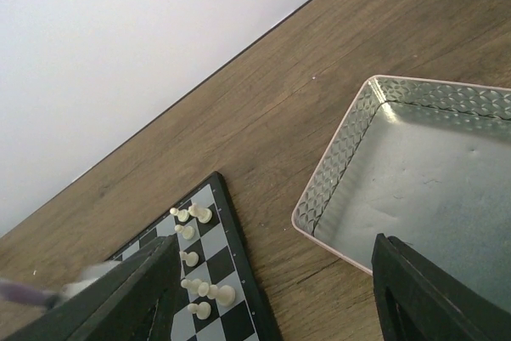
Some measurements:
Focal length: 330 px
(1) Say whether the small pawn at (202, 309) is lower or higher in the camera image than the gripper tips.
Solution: lower
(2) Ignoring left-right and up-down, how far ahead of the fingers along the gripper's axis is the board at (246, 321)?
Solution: about 13.2 cm
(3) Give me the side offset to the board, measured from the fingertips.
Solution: left: 2.5 cm
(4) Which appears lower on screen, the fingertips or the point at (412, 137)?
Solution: the fingertips
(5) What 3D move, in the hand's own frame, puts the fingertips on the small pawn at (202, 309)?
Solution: left: 7.2 cm, down: 22.4 cm and forward: 15.5 cm
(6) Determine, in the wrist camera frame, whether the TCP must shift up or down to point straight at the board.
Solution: down
